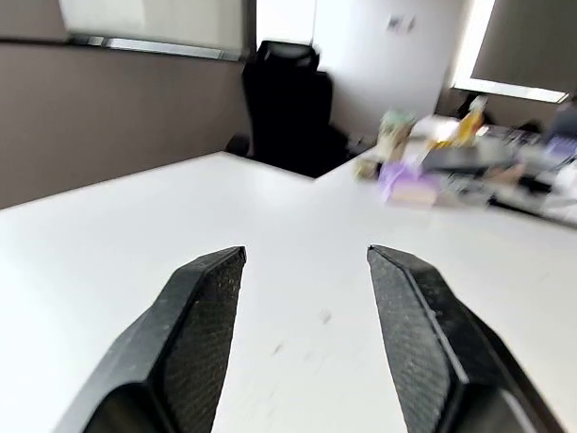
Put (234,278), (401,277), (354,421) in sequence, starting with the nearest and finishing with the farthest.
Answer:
(401,277) → (234,278) → (354,421)

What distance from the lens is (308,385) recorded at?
0.23 meters

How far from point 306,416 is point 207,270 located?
0.646ft

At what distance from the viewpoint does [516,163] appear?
71.0cm

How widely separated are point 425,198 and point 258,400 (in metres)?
0.49

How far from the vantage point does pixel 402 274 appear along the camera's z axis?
0.231 ft

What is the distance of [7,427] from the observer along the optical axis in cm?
18.7

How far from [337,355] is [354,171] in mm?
534

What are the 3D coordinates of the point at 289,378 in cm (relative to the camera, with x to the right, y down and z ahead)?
(0.1, 13.8, 23.6)

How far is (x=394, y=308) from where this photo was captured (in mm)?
75

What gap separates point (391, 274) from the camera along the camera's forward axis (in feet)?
0.25

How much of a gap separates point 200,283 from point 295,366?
21.4 cm

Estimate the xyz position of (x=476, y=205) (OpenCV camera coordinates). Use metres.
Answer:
(0.399, -0.024, 0.598)

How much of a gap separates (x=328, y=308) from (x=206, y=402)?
25.9 centimetres

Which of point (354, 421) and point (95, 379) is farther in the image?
point (354, 421)

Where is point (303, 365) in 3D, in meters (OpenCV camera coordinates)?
(0.013, 0.133, 0.248)

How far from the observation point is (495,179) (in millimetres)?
766

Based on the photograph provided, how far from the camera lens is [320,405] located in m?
0.22

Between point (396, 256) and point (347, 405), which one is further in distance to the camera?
point (347, 405)

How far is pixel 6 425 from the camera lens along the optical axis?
18.8cm

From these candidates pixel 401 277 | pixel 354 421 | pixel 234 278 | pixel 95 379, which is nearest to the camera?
pixel 95 379

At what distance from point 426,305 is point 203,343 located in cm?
5.1

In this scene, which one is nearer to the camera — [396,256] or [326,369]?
[396,256]
